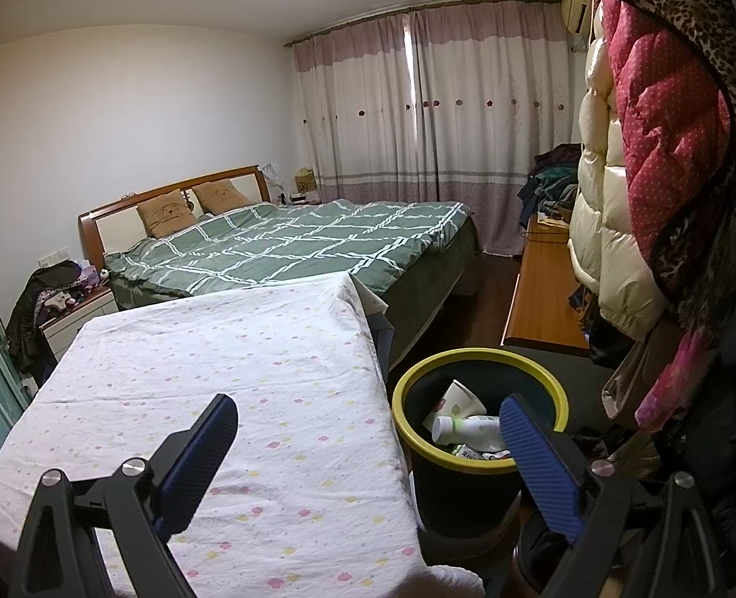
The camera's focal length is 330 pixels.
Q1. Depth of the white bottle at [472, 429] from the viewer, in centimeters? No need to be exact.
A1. 42

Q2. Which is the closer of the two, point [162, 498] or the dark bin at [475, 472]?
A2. point [162, 498]

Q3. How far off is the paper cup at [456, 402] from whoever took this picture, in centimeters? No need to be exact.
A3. 46

